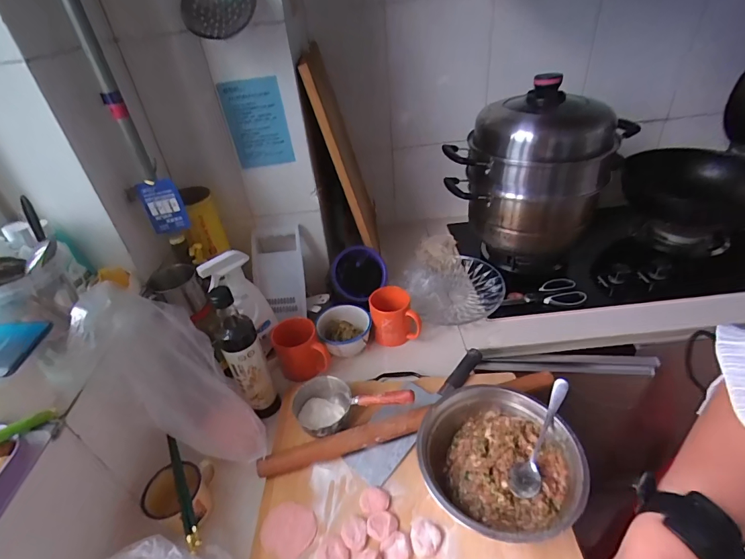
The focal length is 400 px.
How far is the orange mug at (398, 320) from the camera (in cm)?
81.0
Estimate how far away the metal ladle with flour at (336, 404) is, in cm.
62.2
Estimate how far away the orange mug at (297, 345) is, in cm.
75.2
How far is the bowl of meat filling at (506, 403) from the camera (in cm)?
53.9
